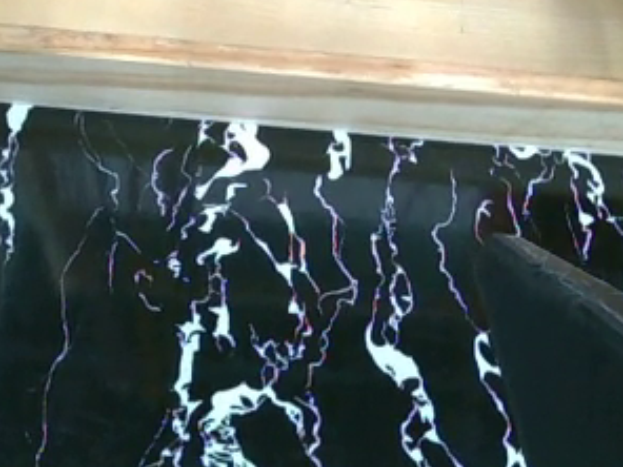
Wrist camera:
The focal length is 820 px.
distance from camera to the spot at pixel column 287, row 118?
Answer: Around 45.4cm
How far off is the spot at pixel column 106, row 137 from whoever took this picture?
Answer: Around 44.0cm
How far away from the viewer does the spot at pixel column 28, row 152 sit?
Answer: Around 42.9cm
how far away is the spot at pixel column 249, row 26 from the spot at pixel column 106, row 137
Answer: Around 11.1cm
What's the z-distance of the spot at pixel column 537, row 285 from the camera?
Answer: Around 12.5cm
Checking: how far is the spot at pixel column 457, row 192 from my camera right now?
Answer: Around 45.8cm
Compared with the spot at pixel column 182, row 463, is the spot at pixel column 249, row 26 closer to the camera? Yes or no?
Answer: No
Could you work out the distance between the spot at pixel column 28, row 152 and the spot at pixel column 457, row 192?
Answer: Around 23.4cm
